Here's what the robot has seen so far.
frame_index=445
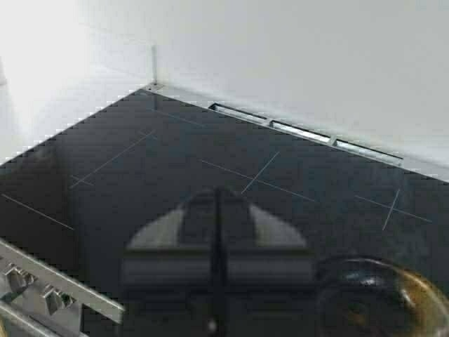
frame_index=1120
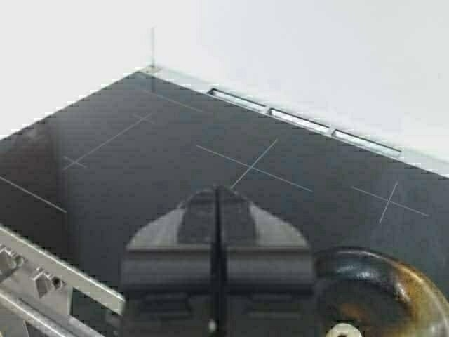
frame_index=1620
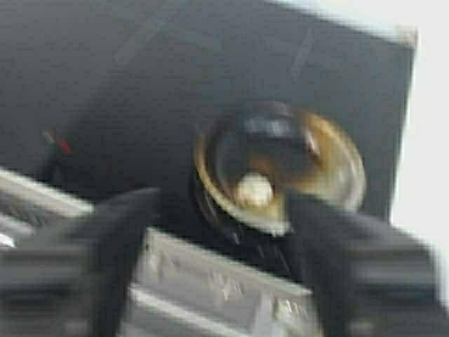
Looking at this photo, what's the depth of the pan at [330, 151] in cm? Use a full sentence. The pan at [330, 151] is at a depth of 55.4 centimetres.
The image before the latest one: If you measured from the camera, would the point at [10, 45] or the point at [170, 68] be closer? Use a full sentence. Between the point at [10, 45] and the point at [170, 68], the one more in the foreground is the point at [10, 45].
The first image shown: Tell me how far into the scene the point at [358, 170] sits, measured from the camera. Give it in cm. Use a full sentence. The point at [358, 170] lies at roughly 84.1 centimetres from the camera.
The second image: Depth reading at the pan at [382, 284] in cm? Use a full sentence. The estimated depth of the pan at [382, 284] from the camera is 60.2 centimetres.
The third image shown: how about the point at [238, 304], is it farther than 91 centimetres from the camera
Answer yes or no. no
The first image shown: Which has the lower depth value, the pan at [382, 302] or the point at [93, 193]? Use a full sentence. Checking the pan at [382, 302] against the point at [93, 193], the one with less depth is the pan at [382, 302].
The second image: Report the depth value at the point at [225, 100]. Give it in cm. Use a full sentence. Looking through the camera, the point at [225, 100] is about 96.3 centimetres away.
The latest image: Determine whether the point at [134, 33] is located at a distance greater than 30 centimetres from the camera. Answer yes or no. yes
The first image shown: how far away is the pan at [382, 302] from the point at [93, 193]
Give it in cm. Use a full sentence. Measured in 3D, the distance from the point at [93, 193] to the pan at [382, 302] is 45.0 centimetres.
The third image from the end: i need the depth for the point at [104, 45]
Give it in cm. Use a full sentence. In camera coordinates, the point at [104, 45] has a depth of 108.4 centimetres.
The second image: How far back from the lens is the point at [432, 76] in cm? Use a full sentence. The point at [432, 76] sits 81.2 centimetres from the camera.
